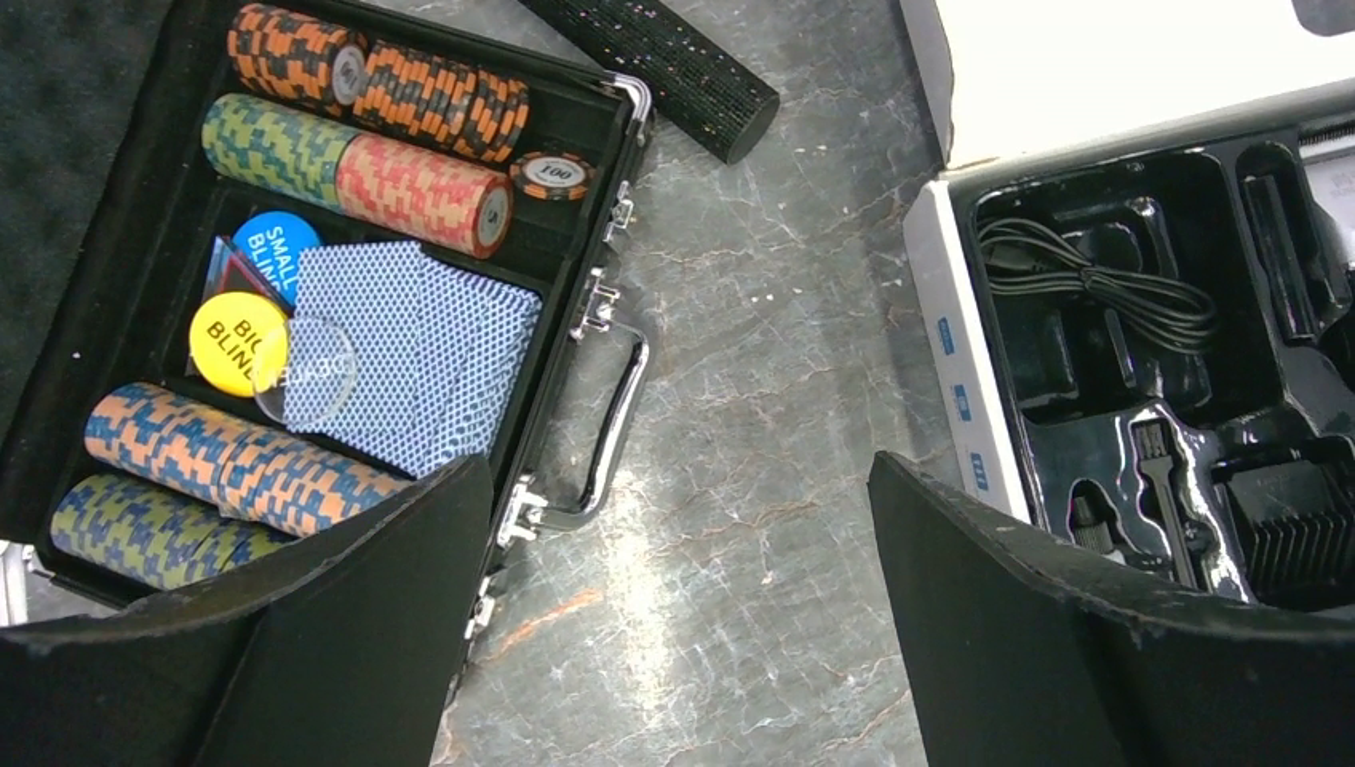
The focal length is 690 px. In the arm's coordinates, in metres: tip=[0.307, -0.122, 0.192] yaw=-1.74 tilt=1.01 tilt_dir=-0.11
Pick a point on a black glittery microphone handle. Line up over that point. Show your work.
Black glittery microphone handle: at (636, 39)
Spot straight below the gripper: (717, 472)
Error right in the picture ≈ -0.033 m
Error up in the picture ≈ 0.192 m
Picture right, in the arm's axes = (cos(yaw), sin(yaw)) = (cos(-1.74), sin(-1.74)) = (-0.168, -0.986)
Picture up, in the arm's axes = (-sin(yaw), cos(yaw)) = (0.986, -0.168)
Move = error right × picture right + error up × picture up = -0.033 × (-0.168, -0.986) + 0.192 × (0.986, -0.168) = (0.195, 0.000) m
New position = tip + move = (0.307, -0.122) + (0.195, 0.000) = (0.502, -0.122) m
Length of the move = √(0.195² + 0.000²) = 0.195 m
Already lined up (within 0.02 m)? 0.195 ≥ 0.02, so no
